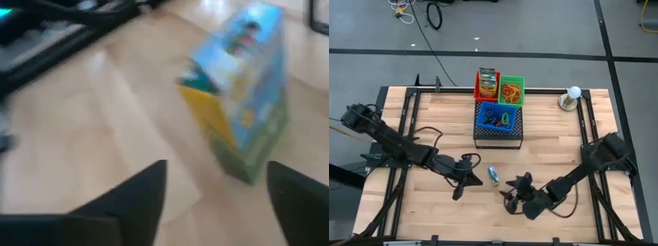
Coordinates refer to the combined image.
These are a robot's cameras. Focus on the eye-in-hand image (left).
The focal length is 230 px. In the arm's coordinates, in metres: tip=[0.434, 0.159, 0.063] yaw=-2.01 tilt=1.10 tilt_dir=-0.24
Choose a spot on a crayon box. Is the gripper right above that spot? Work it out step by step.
Crayon box: at (240, 96)
Where the gripper would land: (251, 219)
Offset right in the picture: about 0.015 m (measured parallel to the ground, though from here the point appears left of the landing spot)
Offset up in the picture: about 0.036 m
Picture right, in the arm's axes = (cos(yaw), sin(yaw)) = (cos(-2.01), sin(-2.01)) = (-0.425, -0.905)
Picture up, in the arm's axes = (-sin(yaw), cos(yaw)) = (0.905, -0.425)
Move = offset right * picture right + offset up * picture up = 0.015 * (-0.425, -0.905) + 0.036 * (0.905, -0.425) = (0.026, -0.029) m
Goal = tip + move = (0.434, 0.159) + (0.026, -0.029) = (0.460, 0.130) m
Distance to move = sqrt(0.026^2 + (-0.029)^2) = 0.039 m
Lined up (within 0.02 m)? 0.039 >= 0.02, so no
